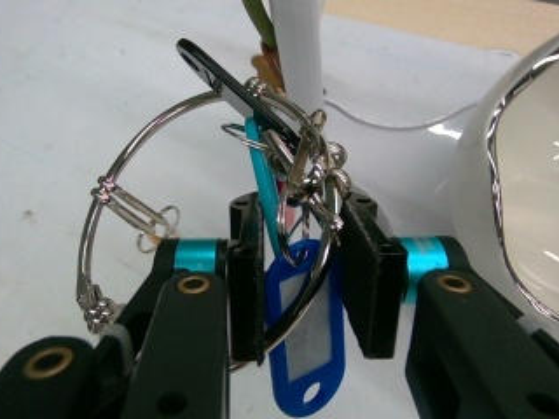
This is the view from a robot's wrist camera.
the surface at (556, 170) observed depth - 19.0 cm.
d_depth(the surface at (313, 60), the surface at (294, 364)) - 8.1 cm.
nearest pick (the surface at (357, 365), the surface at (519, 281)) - The surface at (519, 281).
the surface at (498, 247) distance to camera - 14.0 cm.
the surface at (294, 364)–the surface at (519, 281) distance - 9.3 cm.
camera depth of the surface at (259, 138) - 11.7 cm.
